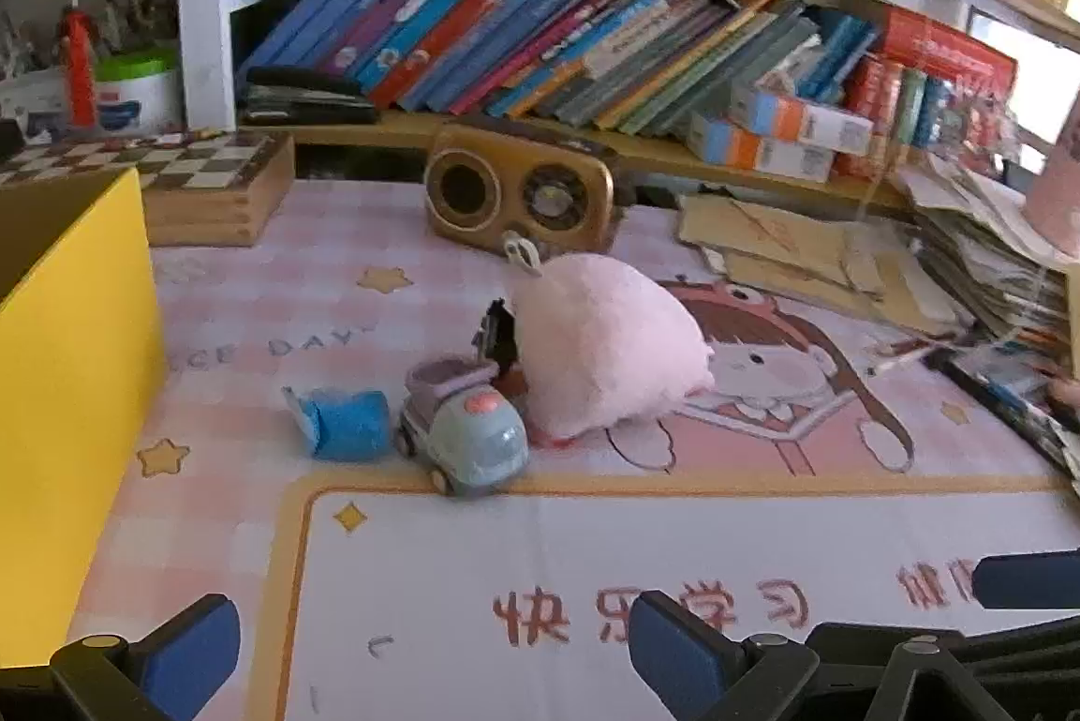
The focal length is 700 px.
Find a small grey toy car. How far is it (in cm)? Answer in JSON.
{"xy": [457, 423], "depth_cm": 29.0}
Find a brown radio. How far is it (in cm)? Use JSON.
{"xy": [493, 177], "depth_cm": 44.9}
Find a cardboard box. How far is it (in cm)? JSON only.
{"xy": [722, 143], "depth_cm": 58.6}
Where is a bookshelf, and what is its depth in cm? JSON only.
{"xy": [399, 130], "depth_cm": 59.1}
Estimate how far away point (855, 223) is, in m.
0.588
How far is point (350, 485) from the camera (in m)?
0.308
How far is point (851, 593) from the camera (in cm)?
27.2
